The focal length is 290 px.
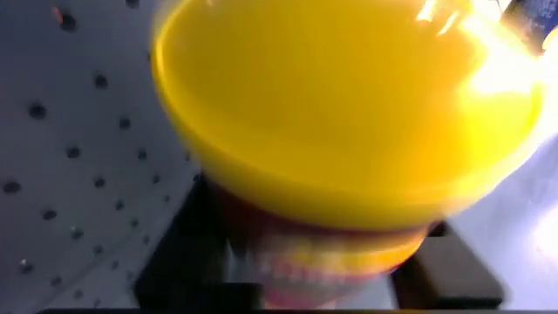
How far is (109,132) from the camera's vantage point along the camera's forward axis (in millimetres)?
156

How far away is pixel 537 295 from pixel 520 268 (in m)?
0.02

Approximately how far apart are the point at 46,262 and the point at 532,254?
343 millimetres

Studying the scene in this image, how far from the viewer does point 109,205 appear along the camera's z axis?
0.18 meters

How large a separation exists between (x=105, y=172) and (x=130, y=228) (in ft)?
0.18

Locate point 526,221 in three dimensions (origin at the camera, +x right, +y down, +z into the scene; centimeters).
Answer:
(20.9, 5.0, 24.4)

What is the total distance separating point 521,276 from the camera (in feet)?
0.71

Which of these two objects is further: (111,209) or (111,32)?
(111,209)

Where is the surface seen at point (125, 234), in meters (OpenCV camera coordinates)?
(-0.112, 0.051, 0.202)

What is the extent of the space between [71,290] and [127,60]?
0.518 feet

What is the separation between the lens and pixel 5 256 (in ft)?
0.49

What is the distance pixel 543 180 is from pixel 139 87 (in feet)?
1.16

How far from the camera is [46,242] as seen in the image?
0.523 ft

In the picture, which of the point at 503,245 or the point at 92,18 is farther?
the point at 503,245

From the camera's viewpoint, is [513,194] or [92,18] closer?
[92,18]

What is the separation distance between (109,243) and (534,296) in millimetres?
305

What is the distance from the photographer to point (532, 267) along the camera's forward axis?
0.722 ft

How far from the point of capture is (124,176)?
6.99 inches

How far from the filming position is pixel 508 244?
23.1 centimetres

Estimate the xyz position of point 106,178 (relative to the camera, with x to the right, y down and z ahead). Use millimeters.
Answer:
(-106, 9, 169)

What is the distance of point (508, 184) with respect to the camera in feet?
0.88

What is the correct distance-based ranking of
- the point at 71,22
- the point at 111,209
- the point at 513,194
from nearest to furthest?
the point at 71,22
the point at 111,209
the point at 513,194

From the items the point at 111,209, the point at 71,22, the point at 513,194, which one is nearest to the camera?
the point at 71,22
